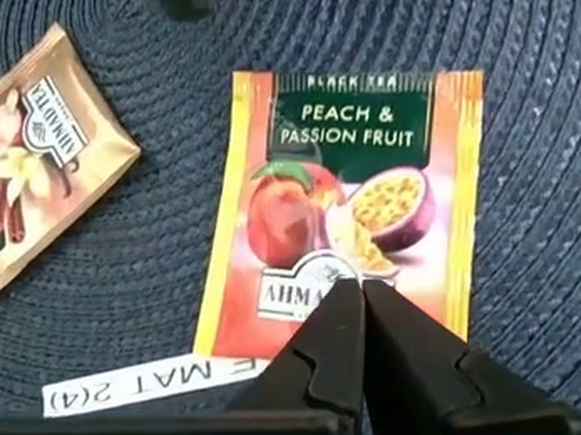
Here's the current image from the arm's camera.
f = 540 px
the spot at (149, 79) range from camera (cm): 17.4
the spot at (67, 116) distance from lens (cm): 17.7
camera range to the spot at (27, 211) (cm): 17.2
